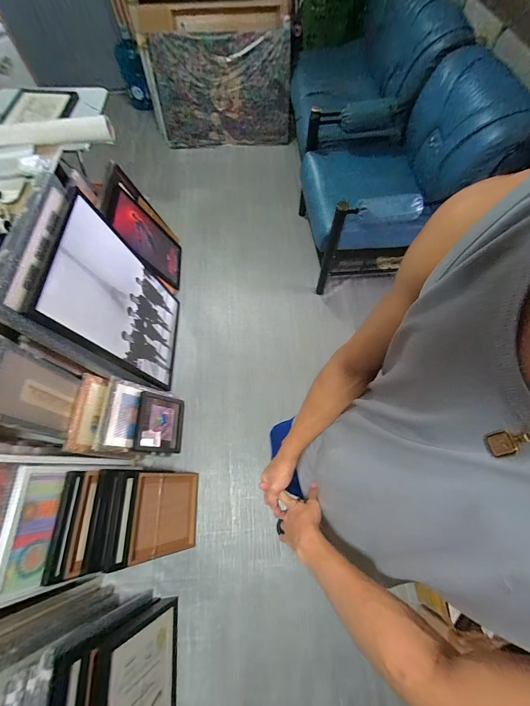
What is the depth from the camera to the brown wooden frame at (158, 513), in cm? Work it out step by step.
Edges: (157, 471), (157, 559)
Real size across the line of sight ~ 34.0 cm
Apparent size = 559 - 471 = 88 px
Focal length ~ 280 px
Depth = focal length * real size / apparent size = 280 * 34.0 / 88 = 108.2 cm
